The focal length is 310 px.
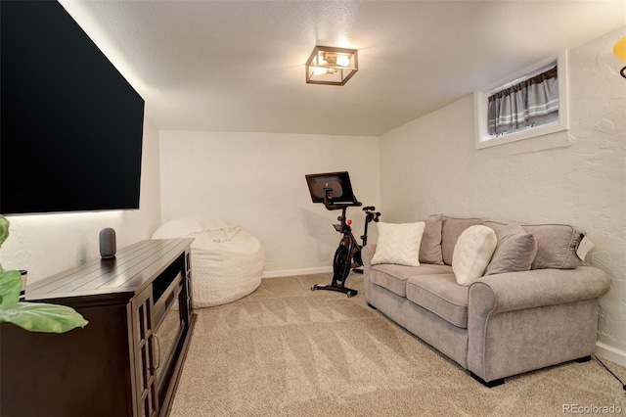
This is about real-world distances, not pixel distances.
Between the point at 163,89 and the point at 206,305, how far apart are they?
2193 millimetres

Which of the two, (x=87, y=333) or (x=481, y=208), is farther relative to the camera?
(x=481, y=208)

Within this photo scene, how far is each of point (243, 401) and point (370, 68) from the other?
2.51m

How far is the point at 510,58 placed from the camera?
2.39 metres

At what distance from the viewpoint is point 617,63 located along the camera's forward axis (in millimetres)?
2053

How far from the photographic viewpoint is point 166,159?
4.32m

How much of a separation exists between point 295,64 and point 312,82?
202mm

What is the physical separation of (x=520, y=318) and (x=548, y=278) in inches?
11.9

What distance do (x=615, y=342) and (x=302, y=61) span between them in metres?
2.95

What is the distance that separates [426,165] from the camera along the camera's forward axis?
398 centimetres

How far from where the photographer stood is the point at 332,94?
3.09 m

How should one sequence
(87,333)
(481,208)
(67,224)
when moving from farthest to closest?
1. (481,208)
2. (67,224)
3. (87,333)

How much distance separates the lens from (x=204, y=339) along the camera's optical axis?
8.51ft

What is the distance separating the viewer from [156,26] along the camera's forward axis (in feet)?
6.00

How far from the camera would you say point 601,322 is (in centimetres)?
218

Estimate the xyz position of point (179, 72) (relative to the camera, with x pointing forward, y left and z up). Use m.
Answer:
(2.47, 1.07, 1.08)

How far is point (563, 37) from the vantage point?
2121 mm

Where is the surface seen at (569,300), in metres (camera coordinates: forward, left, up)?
(1.93, -1.60, -0.57)

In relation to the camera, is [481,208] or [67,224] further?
[481,208]

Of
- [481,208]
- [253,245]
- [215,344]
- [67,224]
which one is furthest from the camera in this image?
[253,245]

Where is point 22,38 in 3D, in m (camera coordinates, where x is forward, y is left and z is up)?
(1.20, 1.13, 0.66)

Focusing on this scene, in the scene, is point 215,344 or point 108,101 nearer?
point 108,101

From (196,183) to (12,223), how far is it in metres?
3.10
